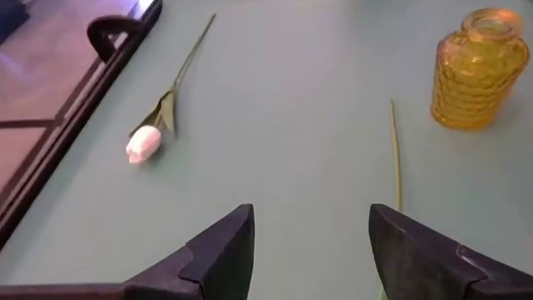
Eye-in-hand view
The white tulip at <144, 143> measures 3.1 cm across.
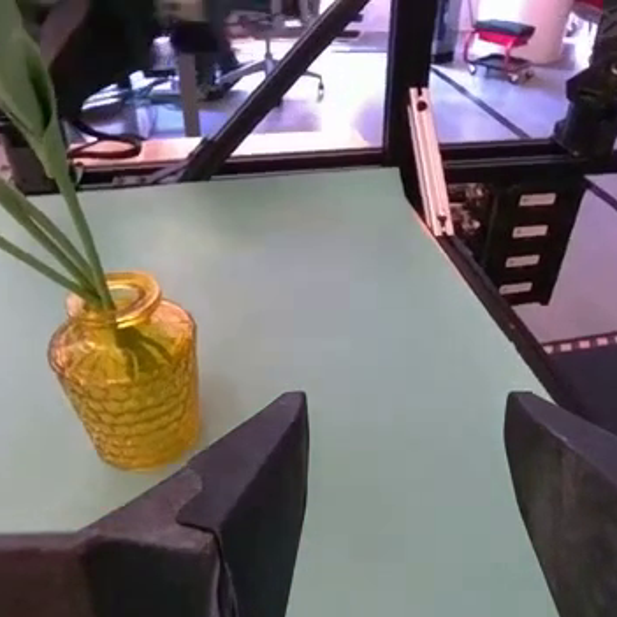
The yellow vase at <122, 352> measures 6.7 cm across.
